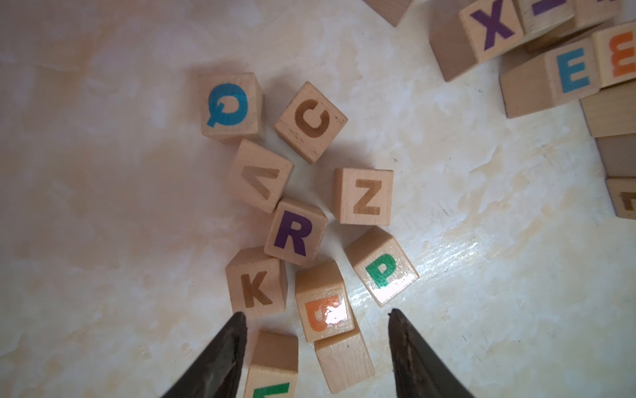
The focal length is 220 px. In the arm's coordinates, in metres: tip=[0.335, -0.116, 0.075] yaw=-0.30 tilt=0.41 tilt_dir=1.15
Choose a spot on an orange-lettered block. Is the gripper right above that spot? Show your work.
Orange-lettered block: at (325, 312)
Where the gripper would land: (311, 283)
Gap right in the image: about 0.008 m
Gap up in the image: about -0.015 m
Image right, in the arm's axes = (cos(yaw), sin(yaw)) = (cos(-0.30), sin(-0.30)) = (0.955, -0.296)
Image up, in the arm's axes = (-sin(yaw), cos(yaw)) = (0.296, 0.955)
Move = gap right * image right + gap up * image up = 0.008 * (0.955, -0.296) + (-0.015) * (0.296, 0.955) = (0.003, -0.017) m
New position = tip + move = (0.335, -0.116) + (0.003, -0.017) = (0.338, -0.133) m
Length of the move = sqrt(0.003^2 + (-0.017)^2) = 0.017 m
Lined up (within 0.02 m)? 0.017 < 0.02, so yes
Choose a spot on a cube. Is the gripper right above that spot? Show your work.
Cube: at (381, 263)
Where the gripper would land: (311, 283)
Gap right in the image: about 0.040 m
Gap up in the image: about 0.011 m
Image right, in the arm's axes = (cos(yaw), sin(yaw)) = (cos(-0.30), sin(-0.30)) = (0.955, -0.296)
Image up, in the arm's axes = (-sin(yaw), cos(yaw)) = (0.296, 0.955)
Move = gap right * image right + gap up * image up = 0.040 * (0.955, -0.296) + 0.011 * (0.296, 0.955) = (0.041, -0.001) m
New position = tip + move = (0.335, -0.116) + (0.041, -0.001) = (0.376, -0.117) m
Length of the move = sqrt(0.041^2 + (-0.001)^2) = 0.041 m
Lined up (within 0.02 m)? 0.041 >= 0.02, so no
